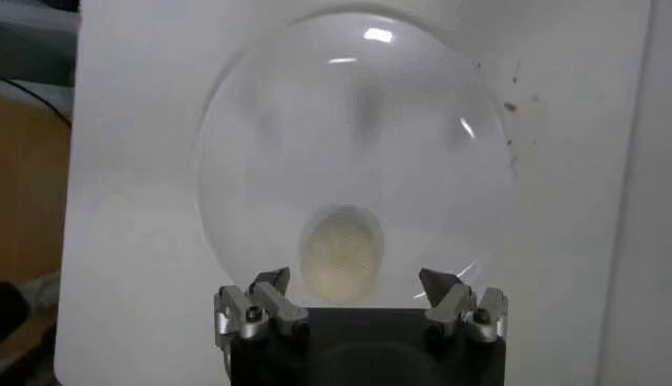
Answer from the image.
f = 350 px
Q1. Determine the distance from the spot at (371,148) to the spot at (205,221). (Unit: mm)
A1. about 189 mm

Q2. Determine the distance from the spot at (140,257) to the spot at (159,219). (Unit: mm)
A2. about 45 mm

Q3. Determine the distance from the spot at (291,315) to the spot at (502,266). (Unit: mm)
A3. about 339 mm

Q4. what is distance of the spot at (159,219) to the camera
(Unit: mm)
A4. about 363 mm

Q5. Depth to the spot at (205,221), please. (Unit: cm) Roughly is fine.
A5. about 35 cm

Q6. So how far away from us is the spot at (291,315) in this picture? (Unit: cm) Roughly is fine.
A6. about 15 cm

